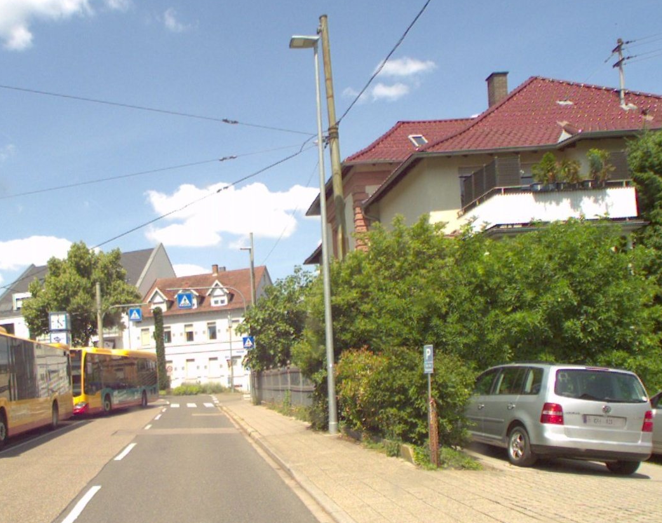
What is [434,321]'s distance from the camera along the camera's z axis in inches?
547

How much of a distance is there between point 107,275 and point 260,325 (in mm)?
19441

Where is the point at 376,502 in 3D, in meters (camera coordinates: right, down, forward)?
(0.51, 2.68, 6.95)

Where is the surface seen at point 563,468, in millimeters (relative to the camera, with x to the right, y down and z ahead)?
(3496, 3208, 10315)

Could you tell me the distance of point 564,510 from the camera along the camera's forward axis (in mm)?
6407

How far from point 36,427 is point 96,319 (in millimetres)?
26549

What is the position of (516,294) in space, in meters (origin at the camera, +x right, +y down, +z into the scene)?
(3.70, 0.78, 14.39)

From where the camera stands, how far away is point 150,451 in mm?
12212

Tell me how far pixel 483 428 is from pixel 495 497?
4.51 m

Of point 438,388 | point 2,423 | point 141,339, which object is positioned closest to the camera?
point 438,388

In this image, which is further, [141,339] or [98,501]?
[141,339]

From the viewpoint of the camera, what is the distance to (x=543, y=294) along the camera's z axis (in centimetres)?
1409

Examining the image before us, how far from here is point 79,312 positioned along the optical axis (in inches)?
1553

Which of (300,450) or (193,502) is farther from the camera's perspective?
(300,450)

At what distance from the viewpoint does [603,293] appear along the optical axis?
47.0 feet

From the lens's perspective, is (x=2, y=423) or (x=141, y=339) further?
(x=141, y=339)

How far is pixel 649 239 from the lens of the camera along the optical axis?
17.9 m

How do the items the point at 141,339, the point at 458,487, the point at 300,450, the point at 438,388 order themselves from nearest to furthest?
the point at 458,487 → the point at 438,388 → the point at 300,450 → the point at 141,339

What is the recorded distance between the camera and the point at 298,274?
2948 centimetres

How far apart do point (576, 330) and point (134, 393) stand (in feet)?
71.3

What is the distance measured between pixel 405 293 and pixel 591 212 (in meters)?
6.22

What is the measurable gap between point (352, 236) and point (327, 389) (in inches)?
142

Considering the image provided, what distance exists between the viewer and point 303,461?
10.1 meters
